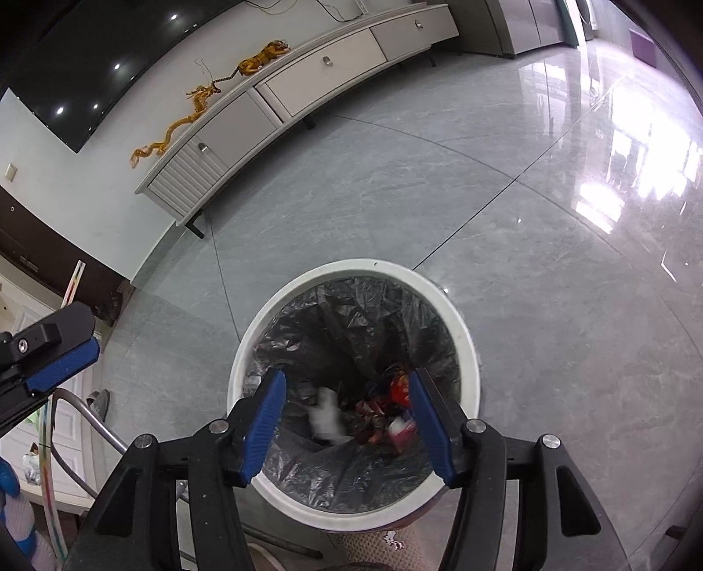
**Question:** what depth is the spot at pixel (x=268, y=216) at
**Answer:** Around 876 mm

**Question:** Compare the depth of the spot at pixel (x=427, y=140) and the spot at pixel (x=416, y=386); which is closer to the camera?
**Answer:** The spot at pixel (x=416, y=386)

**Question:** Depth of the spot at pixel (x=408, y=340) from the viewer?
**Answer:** Around 247 mm

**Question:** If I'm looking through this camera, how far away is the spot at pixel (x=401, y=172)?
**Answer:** Around 678 mm

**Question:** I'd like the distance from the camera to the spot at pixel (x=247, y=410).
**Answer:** Around 86 mm

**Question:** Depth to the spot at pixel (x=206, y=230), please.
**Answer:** Around 1098 mm

